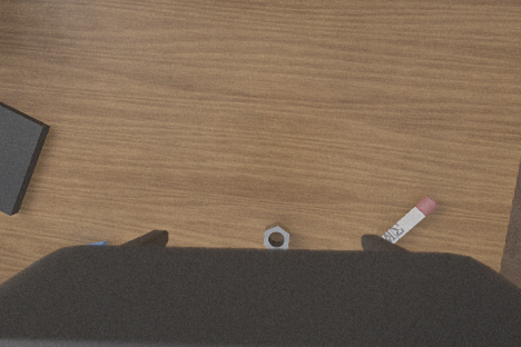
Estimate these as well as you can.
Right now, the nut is 0.072m from the gripper tips.
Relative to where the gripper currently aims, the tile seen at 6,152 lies 0.178m left and 0.024m up.
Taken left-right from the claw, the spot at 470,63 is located 0.124m right.
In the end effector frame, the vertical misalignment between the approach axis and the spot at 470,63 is 0.081m up.
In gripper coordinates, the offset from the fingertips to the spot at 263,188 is 0.001m left, 0.001m up and 0.077m forward.
